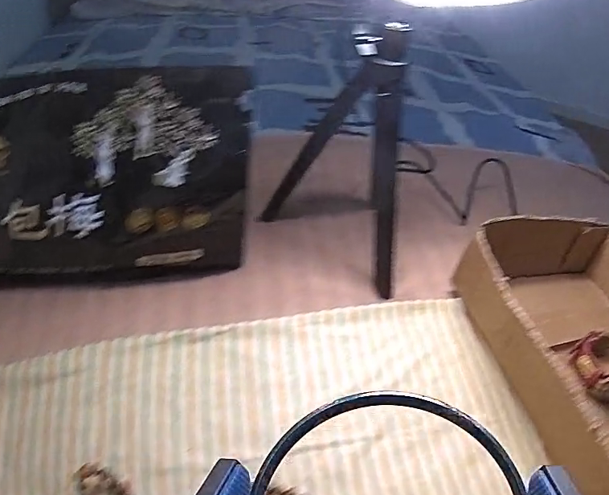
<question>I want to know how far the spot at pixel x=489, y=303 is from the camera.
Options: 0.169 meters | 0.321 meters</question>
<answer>0.321 meters</answer>
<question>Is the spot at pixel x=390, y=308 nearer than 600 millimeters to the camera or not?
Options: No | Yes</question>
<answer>Yes</answer>
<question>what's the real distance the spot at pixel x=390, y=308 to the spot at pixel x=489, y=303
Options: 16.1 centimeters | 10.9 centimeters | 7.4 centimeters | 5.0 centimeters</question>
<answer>7.4 centimeters</answer>
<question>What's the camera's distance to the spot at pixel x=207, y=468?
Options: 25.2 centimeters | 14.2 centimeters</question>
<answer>25.2 centimeters</answer>
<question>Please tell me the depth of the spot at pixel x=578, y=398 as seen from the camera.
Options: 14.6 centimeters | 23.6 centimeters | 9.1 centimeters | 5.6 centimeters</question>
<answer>23.6 centimeters</answer>
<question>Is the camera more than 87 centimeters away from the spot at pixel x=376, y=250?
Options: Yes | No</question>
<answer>No</answer>
